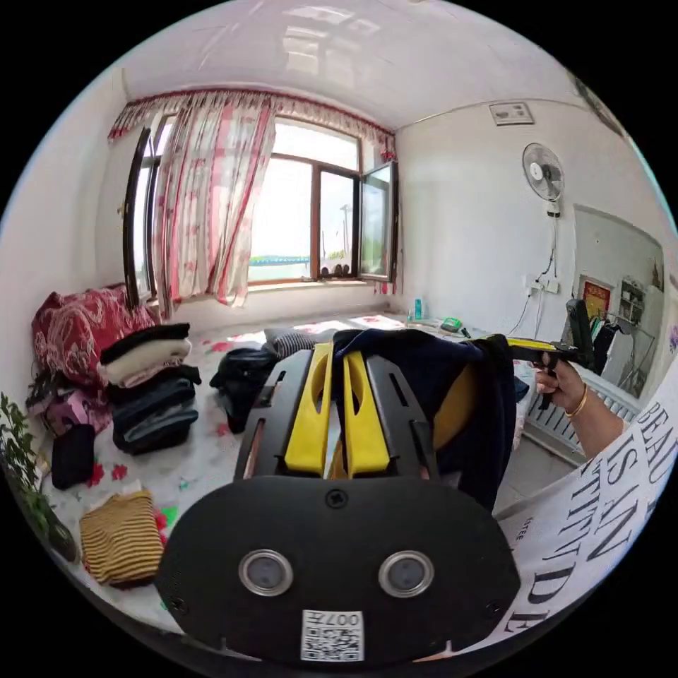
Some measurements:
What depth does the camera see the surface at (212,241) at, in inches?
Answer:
About 61.1 inches.
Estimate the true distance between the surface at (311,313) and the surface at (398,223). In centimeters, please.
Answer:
About 160.2 centimeters.
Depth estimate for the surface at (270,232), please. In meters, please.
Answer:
About 2.004 meters.
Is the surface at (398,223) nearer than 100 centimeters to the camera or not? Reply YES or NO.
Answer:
NO.
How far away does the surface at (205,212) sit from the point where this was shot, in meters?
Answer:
About 1.384 meters.
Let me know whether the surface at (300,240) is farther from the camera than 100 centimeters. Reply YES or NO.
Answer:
YES.
